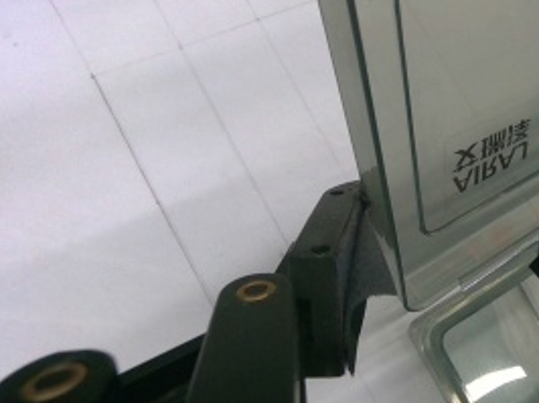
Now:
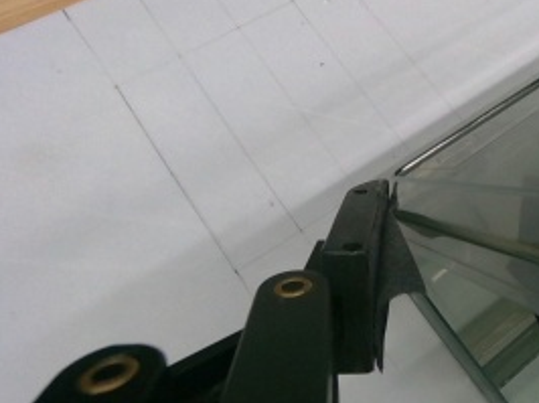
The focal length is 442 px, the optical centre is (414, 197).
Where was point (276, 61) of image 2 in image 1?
[301, 71]
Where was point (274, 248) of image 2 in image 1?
hidden
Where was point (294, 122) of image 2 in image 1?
[317, 152]
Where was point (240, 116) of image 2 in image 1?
[250, 136]
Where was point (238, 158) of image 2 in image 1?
[243, 191]
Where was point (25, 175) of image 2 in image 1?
out of view
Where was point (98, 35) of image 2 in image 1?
[74, 3]
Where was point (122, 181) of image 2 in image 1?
[91, 205]
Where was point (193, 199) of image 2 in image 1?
[182, 238]
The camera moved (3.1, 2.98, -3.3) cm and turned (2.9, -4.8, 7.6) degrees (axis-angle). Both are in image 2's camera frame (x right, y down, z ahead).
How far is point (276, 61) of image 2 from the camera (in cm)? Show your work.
In image 1: (301, 71)
Lens distortion: small
With the camera's turn undone = (301, 71) rotated by (-2.9, 4.8, -7.6) degrees = (327, 110)
Parallax in x = 327 - 276 = 51 px
Pixels from centre = 327 - 414 = -87 px
Depth = (focal length · move right - pixels from centre · move ahead) / parallax = (442 · 3.1 - (-87) · (-3.3)) / 51 = (1370.2 - 287.1) / 51 = 1083.1 / 51 = 21.2 cm
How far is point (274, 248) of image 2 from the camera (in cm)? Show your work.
In image 1: hidden, so can't triangulate
Depth ≈ 18.2 cm
